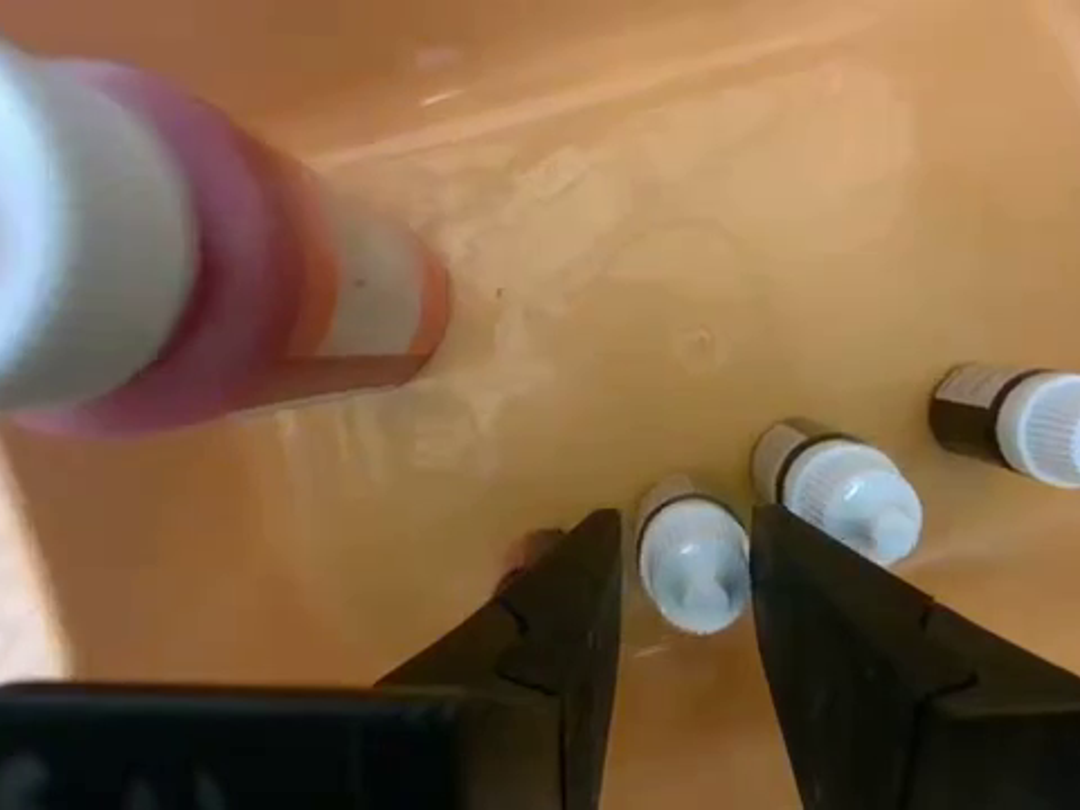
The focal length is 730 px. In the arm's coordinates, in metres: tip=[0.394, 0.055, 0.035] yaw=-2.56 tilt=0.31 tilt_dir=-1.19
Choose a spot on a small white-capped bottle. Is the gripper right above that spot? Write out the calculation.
Small white-capped bottle: at (691, 532)
Spot straight below the gripper: (663, 540)
Offset right in the picture ≈ 0.002 m
Offset up in the picture ≈ 0.003 m
Picture right, in the arm's axes = (cos(yaw), sin(yaw)) = (cos(-2.56), sin(-2.56)) = (-0.836, -0.549)
Picture up, in the arm's axes = (-sin(yaw), cos(yaw)) = (0.549, -0.836)
Move = offset right × picture right + offset up × picture up = 0.002 × (-0.836, -0.549) + 0.003 × (0.549, -0.836) = (0.000, -0.004) m
Goal = tip + move = (0.394, 0.055) + (0.000, -0.004) = (0.394, 0.051) m
Distance to move = √(0.000² + (-0.004)²) = 0.004 m
Lined up (within 0.02 m)? 0.004 < 0.02, so yes
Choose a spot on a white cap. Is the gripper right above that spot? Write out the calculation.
White cap: at (46, 318)
Spot straight below the gripper: (663, 540)
Offset right in the picture ≈ -0.049 m
Offset up in the picture ≈ 0.027 m
Picture right, in the arm's axes = (cos(yaw), sin(yaw)) = (cos(-2.56), sin(-2.56)) = (-0.836, -0.549)
Picture up, in the arm's axes = (-sin(yaw), cos(yaw)) = (0.549, -0.836)
Move = offset right × picture right + offset up × picture up = -0.049 × (-0.836, -0.549) + 0.027 × (0.549, -0.836) = (0.056, 0.004) m
Goal = tip + move = (0.394, 0.055) + (0.056, 0.004) = (0.450, 0.059) m
Distance to move = √(0.056² + 0.004²) = 0.056 m
Lined up (within 0.02 m)? 0.056 ≥ 0.02, so no
